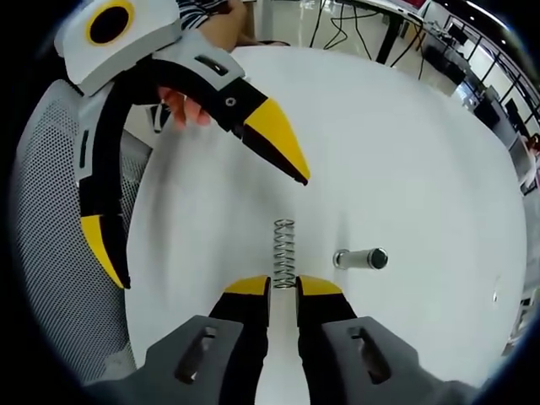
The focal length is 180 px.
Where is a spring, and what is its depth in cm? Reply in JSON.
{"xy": [283, 231], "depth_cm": 13.7}
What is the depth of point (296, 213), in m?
0.143
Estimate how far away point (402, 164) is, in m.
0.160
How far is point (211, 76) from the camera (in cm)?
7.6
